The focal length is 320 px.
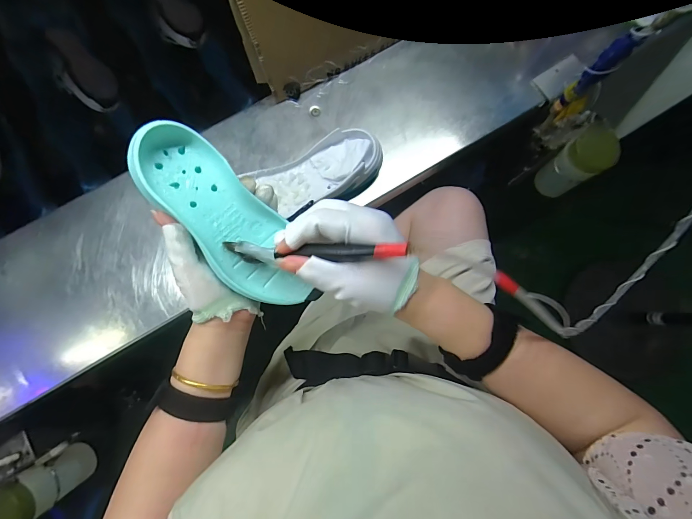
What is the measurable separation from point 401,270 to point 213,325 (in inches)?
7.02

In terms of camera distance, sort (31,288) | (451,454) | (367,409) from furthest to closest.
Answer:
1. (31,288)
2. (367,409)
3. (451,454)

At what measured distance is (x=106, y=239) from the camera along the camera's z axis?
473 millimetres

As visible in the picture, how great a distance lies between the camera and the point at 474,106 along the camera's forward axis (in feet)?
1.680

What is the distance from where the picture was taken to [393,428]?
0.212m

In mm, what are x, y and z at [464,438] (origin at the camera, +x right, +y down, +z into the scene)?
(70, 105, 189)

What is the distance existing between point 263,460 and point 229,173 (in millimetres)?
229

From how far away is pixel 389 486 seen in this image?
0.177m

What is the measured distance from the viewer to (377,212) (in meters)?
0.255

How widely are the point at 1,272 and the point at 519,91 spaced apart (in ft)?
2.715

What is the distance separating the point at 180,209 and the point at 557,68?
23.56 inches

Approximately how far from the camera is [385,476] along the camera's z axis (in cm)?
18.2

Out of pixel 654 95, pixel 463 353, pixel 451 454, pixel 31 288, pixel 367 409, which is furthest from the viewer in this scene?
pixel 654 95

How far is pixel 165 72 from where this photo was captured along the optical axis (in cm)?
57.1

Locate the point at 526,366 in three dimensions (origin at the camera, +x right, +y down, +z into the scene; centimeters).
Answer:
(14.0, 8.3, 25.0)

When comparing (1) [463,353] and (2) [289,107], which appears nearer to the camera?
(1) [463,353]

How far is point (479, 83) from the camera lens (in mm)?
523

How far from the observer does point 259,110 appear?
0.511 metres

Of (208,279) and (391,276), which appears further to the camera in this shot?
(208,279)

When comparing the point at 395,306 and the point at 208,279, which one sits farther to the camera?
the point at 208,279

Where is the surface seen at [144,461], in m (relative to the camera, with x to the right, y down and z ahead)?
(-0.168, 0.168, 0.269)

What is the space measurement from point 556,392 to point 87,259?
0.589m

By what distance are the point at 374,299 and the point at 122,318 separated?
40.7cm
